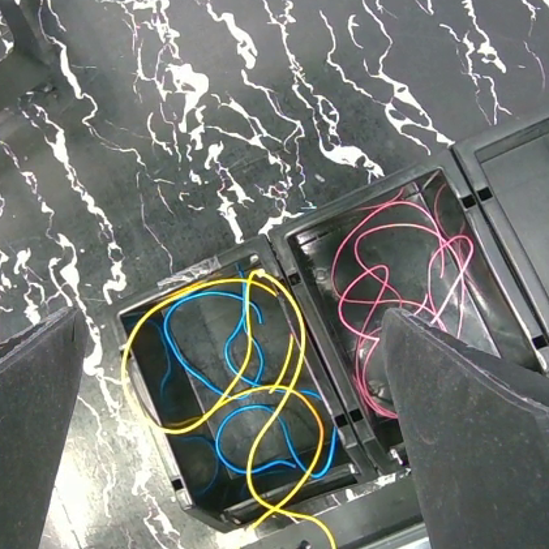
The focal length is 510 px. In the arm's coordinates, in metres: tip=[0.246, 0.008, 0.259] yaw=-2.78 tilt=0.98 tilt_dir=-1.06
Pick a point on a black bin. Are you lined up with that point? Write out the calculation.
Black bin: at (149, 386)
Going straight down, the gripper lands at: (296, 310)
Gap right in the image ≈ -0.098 m
Gap up in the image ≈ -0.050 m
Image right, in the arm's axes = (cos(yaw), sin(yaw)) = (cos(-2.78), sin(-2.78)) = (-0.935, -0.354)
Image up, in the arm's axes = (-sin(yaw), cos(yaw)) = (0.354, -0.935)
Move = gap right × image right + gap up × image up = -0.098 × (-0.935, -0.354) + (-0.050) × (0.354, -0.935) = (0.074, 0.081) m
Target = tip + move = (0.246, 0.008) + (0.074, 0.081) = (0.320, 0.089) m
Distance to move = √(0.074² + 0.081²) = 0.110 m
Lined up (within 0.02 m)? 0.110 ≥ 0.02, so no
